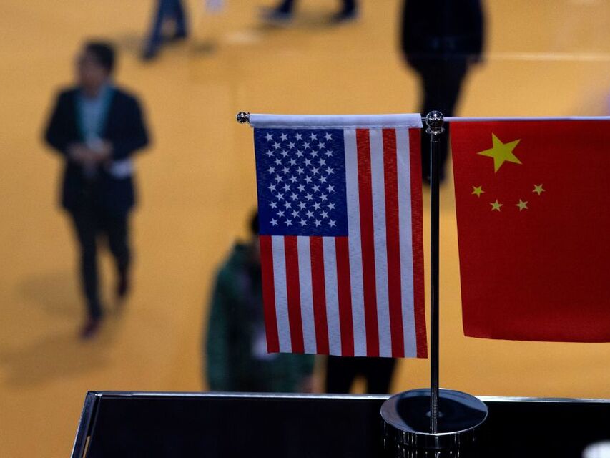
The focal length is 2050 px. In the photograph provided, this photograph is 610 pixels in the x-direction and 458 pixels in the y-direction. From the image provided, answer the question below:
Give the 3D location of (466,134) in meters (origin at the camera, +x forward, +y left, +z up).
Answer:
(4.92, -0.39, 0.23)

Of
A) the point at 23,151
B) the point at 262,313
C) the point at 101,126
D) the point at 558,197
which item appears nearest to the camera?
the point at 558,197

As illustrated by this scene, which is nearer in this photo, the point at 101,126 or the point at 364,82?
the point at 101,126

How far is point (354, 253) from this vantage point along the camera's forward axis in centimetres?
522

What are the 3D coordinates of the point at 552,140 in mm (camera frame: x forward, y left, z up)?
(4927, -595, 213)

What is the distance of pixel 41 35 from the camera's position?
55.7ft

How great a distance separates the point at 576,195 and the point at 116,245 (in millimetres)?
6670

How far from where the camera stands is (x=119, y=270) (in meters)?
11.3

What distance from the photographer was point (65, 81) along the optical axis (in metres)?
16.2

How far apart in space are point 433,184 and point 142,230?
7.50m

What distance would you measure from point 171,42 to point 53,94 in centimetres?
175

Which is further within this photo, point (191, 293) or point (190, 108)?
point (190, 108)

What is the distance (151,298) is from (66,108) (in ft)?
3.71

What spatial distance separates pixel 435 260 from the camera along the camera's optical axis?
4.93 meters

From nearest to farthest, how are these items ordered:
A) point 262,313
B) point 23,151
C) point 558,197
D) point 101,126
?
point 558,197 → point 262,313 → point 101,126 → point 23,151

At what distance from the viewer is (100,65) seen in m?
10.7

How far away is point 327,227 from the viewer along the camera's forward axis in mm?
5176

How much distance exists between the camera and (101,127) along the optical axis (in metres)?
11.0

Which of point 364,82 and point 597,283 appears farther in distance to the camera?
point 364,82

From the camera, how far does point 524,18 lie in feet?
54.7

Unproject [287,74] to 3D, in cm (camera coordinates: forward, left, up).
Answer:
(1582, 14, 120)

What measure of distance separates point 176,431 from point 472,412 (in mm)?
743

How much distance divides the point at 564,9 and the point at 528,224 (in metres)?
11.5
